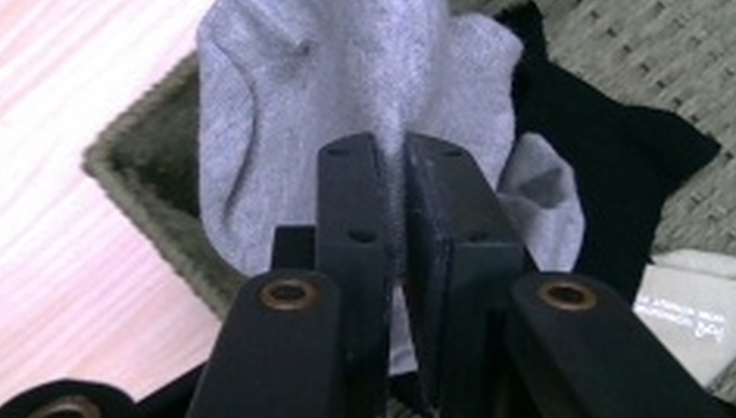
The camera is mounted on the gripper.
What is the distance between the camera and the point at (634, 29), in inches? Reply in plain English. Its depth is about 11.8 inches.
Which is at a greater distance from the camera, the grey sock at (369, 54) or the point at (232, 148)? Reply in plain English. The point at (232, 148) lies farther out.
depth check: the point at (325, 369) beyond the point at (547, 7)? no
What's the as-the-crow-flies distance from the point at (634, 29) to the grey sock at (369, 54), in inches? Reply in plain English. Somewhere around 8.5 inches.
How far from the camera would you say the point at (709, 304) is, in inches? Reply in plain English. Its depth is about 10.9 inches.
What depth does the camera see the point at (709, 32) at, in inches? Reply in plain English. Approximately 11.8 inches.
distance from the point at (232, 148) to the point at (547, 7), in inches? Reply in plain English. About 7.4 inches.
